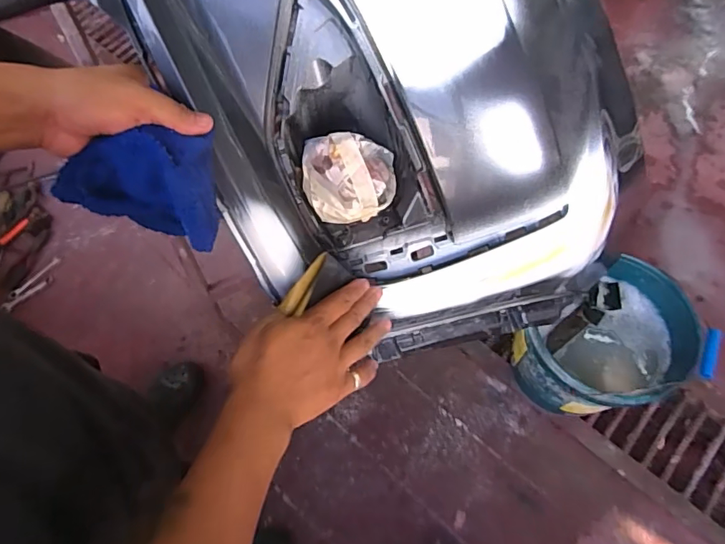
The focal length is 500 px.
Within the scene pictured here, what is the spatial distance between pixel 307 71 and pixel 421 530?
1.045 metres

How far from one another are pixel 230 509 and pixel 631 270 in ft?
3.340

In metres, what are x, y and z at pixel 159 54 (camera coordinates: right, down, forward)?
(-0.181, -0.194, 0.440)

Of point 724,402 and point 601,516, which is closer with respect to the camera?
point 601,516

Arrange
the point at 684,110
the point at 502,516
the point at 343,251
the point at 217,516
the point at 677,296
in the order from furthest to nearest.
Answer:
the point at 684,110
the point at 502,516
the point at 677,296
the point at 343,251
the point at 217,516

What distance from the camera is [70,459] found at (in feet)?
1.181

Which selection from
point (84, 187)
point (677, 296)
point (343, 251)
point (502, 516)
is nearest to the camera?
point (84, 187)

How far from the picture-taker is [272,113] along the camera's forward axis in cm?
48.5

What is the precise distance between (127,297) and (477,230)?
1.166 m

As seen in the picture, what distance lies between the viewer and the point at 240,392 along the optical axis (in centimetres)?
41.5

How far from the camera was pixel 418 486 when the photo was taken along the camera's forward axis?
3.879 ft

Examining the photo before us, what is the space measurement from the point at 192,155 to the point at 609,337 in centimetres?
98.2

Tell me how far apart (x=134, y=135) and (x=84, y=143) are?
0.043m

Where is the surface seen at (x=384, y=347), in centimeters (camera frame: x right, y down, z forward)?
(3.0, 10.5, 70.0)

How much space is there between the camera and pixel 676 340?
1.104m

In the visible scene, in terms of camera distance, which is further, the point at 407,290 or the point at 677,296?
the point at 677,296

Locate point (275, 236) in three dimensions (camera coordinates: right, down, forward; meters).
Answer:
(-0.085, -0.035, 0.480)

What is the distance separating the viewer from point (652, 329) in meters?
1.101

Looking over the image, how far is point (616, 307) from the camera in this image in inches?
43.64

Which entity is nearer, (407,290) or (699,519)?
(407,290)

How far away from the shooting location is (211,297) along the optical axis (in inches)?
43.33

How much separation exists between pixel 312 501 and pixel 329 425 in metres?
0.180

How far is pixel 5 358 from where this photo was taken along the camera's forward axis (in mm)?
323
